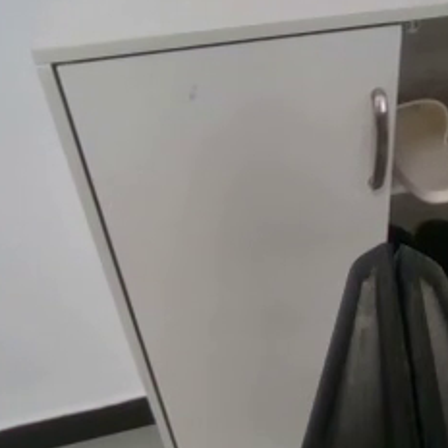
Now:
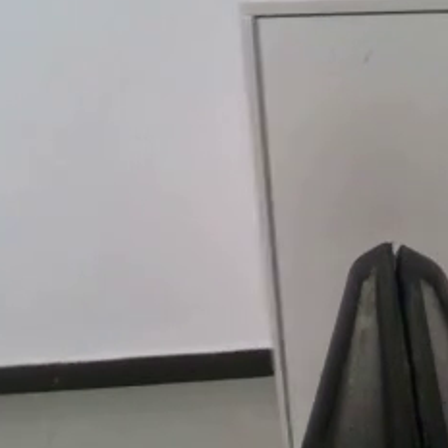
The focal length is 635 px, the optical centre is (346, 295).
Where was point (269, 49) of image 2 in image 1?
[76, 97]
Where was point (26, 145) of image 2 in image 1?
out of view
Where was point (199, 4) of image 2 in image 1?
[15, 43]
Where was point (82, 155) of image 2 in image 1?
out of view
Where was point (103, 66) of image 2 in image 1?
out of view
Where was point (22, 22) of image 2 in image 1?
out of view
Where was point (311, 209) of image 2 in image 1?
[162, 260]
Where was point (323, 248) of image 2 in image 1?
[184, 297]
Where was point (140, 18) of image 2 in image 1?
out of view
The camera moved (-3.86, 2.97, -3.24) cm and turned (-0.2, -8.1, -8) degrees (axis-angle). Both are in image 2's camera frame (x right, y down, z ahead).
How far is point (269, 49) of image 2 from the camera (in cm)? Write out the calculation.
In image 1: (76, 97)
Lens distortion: small
With the camera's turn undone = (76, 97) rotated by (0.2, 8.1, 8) degrees = (205, 75)
Shift in x = 205 - 269 = -64 px
Pixels from centre = 205 - 346 = -141 px
Depth = (focal length * move right - pixels from centre * move ahead) / shift = (635 * (-3.86) - (-141) * (-3.24)) / (-64) = (-2451.1 - 456.84) / (-64) = -2907.94 / (-64) = 45.4 cm
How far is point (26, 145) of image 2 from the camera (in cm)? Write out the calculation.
In image 1: out of view, so can't triangulate
Depth by eye ≈ 77.6 cm
